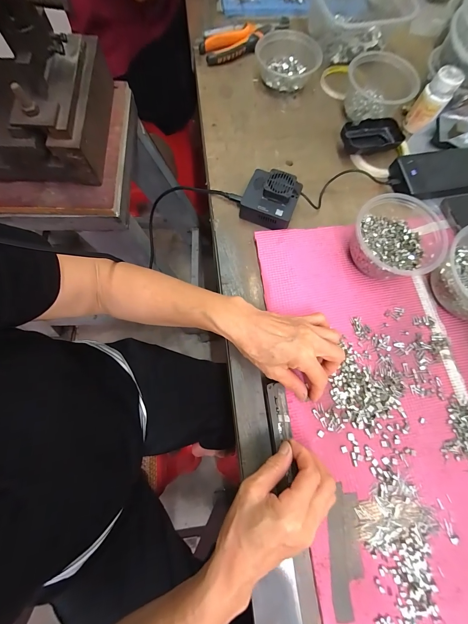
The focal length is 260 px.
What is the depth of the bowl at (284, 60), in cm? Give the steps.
Endpoints: (255, 57), (322, 57)
Real span ~ 12.3 cm
Apparent span = 322 - 255 = 67 px
Depth = focal length * real span / apparent span = 260 * 12.3 / 67 = 47.7 cm
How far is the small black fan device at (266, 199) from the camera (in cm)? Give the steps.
Endpoints: (281, 170), (259, 225)
Real span ~ 8.9 cm
Apparent span = sqrt((281 - 259)**2 + (225 - 170)**2) = 59 px
Depth = focal length * real span / apparent span = 260 * 8.9 / 59 = 39.2 cm
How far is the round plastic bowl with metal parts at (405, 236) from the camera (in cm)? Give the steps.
Endpoints: (350, 238), (448, 238)
Real span ~ 13.7 cm
Apparent span = 448 - 350 = 98 px
Depth = focal length * real span / apparent span = 260 * 13.7 / 98 = 36.3 cm
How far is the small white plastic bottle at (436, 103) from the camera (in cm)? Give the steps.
Endpoints: (458, 67), (406, 133)
Real span ~ 13.9 cm
Apparent span = sqrt((458 - 406)**2 + (133 - 67)**2) = 84 px
Depth = focal length * real span / apparent span = 260 * 13.9 / 84 = 43.0 cm
